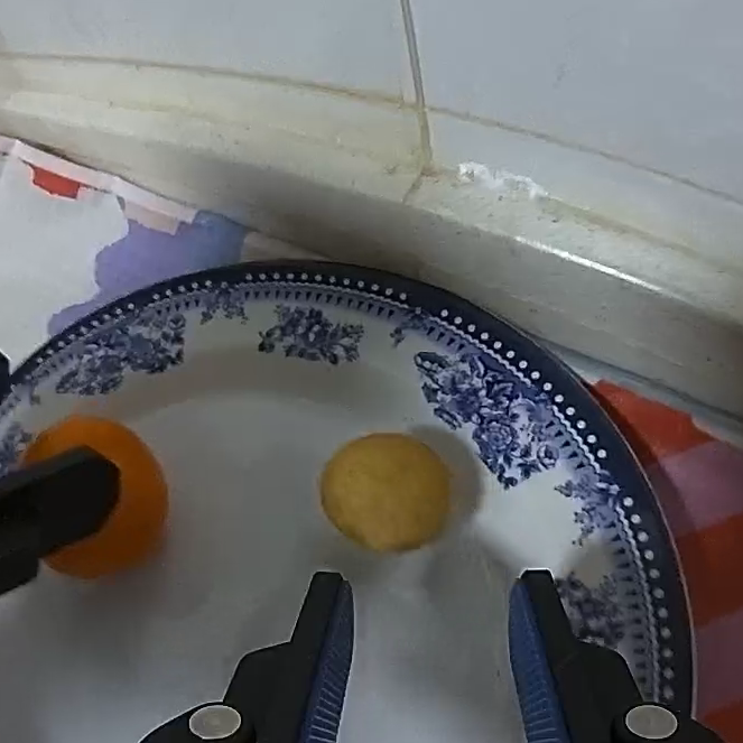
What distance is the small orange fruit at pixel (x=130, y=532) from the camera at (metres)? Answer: It's 0.15 metres away.
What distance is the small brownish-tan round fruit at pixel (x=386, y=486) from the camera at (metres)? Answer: It's 0.15 metres away.
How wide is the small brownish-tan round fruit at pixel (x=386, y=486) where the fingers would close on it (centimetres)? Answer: Approximately 3 centimetres.
